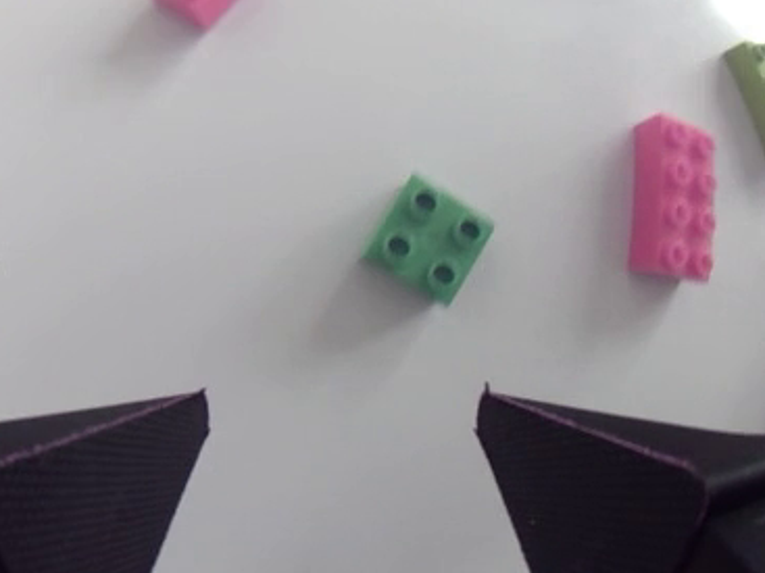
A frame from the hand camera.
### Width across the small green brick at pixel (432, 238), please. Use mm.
31

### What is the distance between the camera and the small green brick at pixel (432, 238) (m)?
0.143

